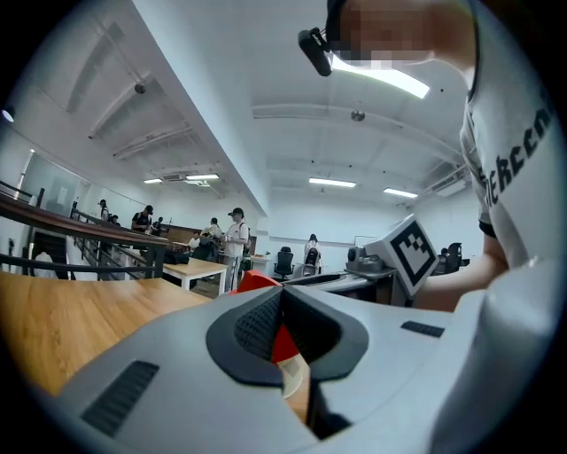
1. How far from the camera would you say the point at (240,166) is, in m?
1.932 m.
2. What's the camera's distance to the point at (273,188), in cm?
431.1 cm.
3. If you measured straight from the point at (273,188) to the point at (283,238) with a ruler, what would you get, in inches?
65.3 in.
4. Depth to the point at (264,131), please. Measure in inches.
98.6 in.
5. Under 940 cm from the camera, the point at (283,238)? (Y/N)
Y.
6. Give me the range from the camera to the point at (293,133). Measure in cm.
250.5 cm.
